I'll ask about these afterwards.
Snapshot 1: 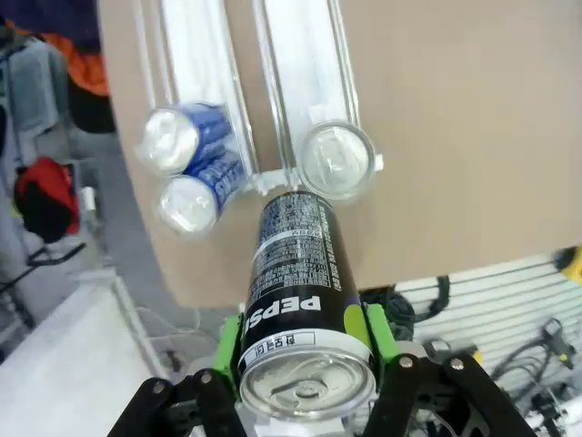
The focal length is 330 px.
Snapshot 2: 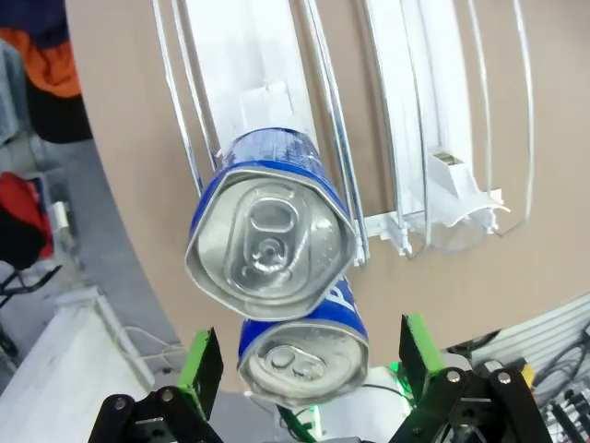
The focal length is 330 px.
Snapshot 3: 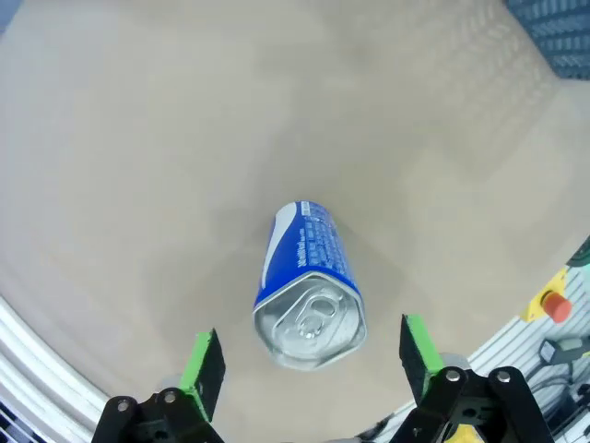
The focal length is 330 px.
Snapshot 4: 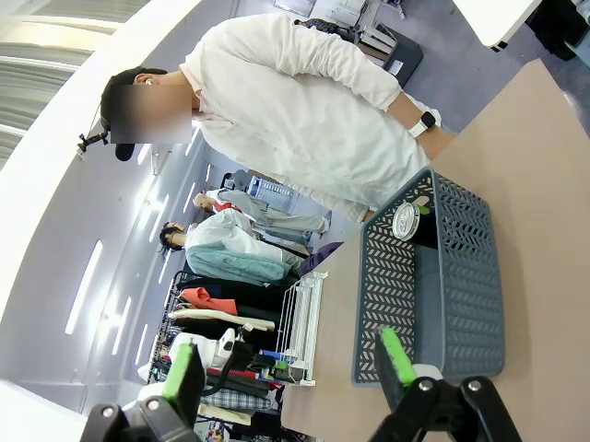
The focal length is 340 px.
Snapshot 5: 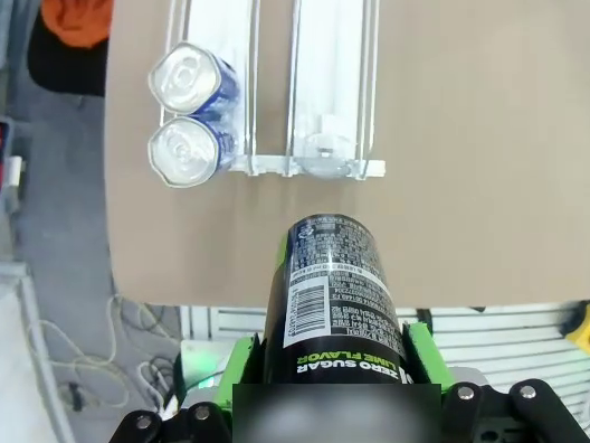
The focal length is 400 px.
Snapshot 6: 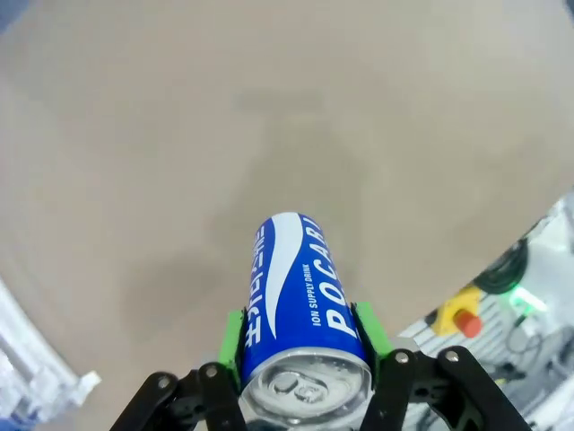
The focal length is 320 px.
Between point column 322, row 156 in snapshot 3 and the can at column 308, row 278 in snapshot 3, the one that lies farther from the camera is point column 322, row 156 in snapshot 3.
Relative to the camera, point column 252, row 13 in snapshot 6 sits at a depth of 27.0 centimetres.
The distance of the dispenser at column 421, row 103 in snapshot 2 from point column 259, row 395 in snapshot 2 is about 20.6 centimetres.
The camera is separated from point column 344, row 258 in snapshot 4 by 80.4 centimetres.
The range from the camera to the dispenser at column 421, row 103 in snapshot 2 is 20.9 centimetres.
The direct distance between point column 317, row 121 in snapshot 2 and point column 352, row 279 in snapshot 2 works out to 13.4 centimetres.
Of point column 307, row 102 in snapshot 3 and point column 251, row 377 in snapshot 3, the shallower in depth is point column 307, row 102 in snapshot 3.
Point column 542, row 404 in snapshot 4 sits 23.6 centimetres from the camera.
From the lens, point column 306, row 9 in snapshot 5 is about 38.3 centimetres away.
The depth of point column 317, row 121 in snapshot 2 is 21.7 centimetres.
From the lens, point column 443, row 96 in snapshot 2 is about 20.7 centimetres away.
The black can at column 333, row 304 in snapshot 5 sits 12.9 centimetres from the camera.
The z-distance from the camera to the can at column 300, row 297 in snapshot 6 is 13.0 centimetres.
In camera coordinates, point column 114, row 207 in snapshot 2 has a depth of 116.4 centimetres.
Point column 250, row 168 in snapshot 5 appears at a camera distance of 41.9 centimetres.
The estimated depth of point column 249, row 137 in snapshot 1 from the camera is 35.8 centimetres.
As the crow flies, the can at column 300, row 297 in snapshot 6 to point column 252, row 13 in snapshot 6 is 28.4 centimetres.
